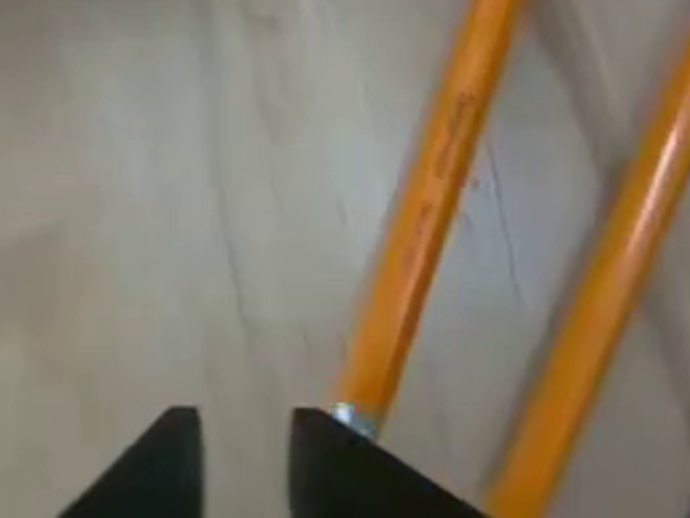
Question: What depth would a depth sensor at the camera report for pixel (546, 422)?
a. 726 mm
b. 238 mm
c. 416 mm
d. 136 mm
Answer: d. 136 mm

Question: Camera distance of pixel (151, 226)?
a. 530 mm
b. 1033 mm
c. 140 mm
d. 272 mm
Answer: c. 140 mm

Question: Could you check if pixel (406, 237) is closer to the camera than 100 mm?
a. No
b. Yes
Answer: a. No

Question: How far does the camera sit from pixel (396, 304)?
a. 138 mm
b. 257 mm
Answer: a. 138 mm

Question: How much distance separates the camera from pixel (379, 347)?
a. 137 mm
b. 74 mm
c. 254 mm
Answer: a. 137 mm

